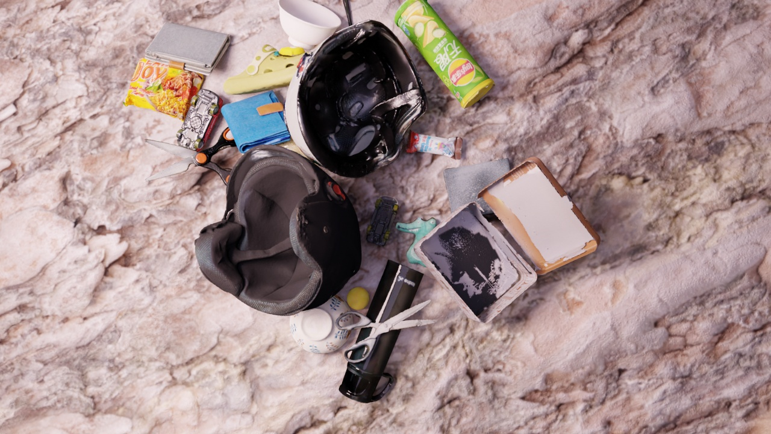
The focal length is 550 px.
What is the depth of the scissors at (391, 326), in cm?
92.2
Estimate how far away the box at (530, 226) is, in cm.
92.1
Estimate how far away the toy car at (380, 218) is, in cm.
99.7
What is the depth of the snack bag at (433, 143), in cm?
100.9
